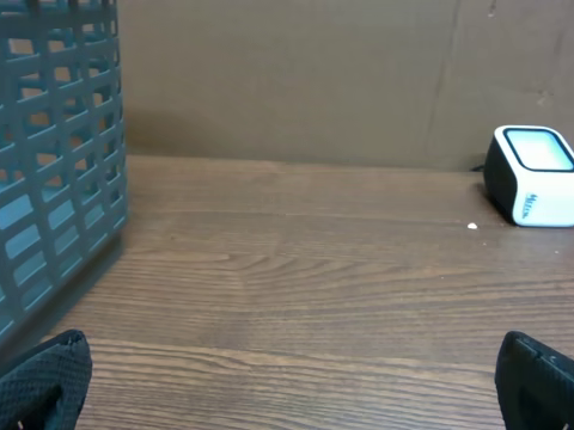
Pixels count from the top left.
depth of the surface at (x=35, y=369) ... 7.7 cm
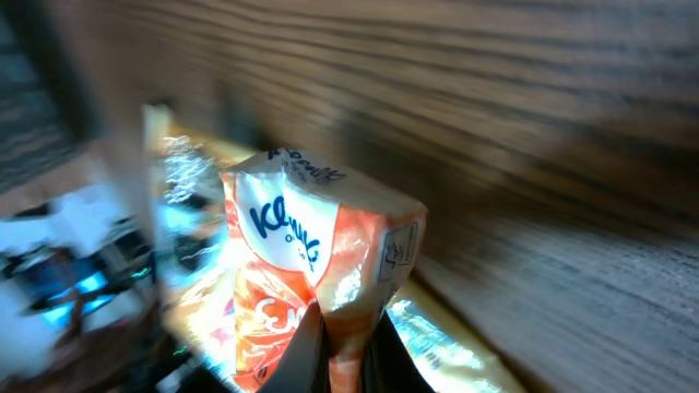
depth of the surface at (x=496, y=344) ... 11.5 cm
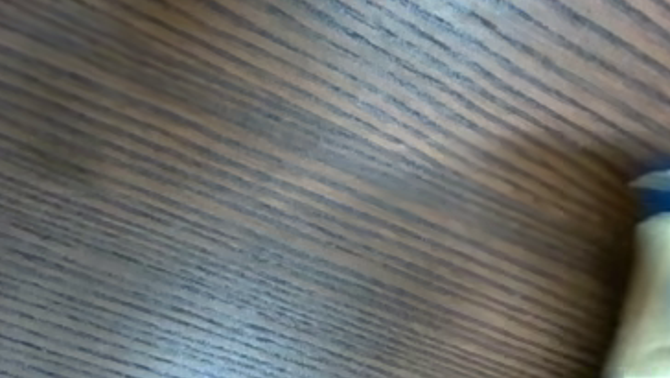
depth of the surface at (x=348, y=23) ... 13.1 cm
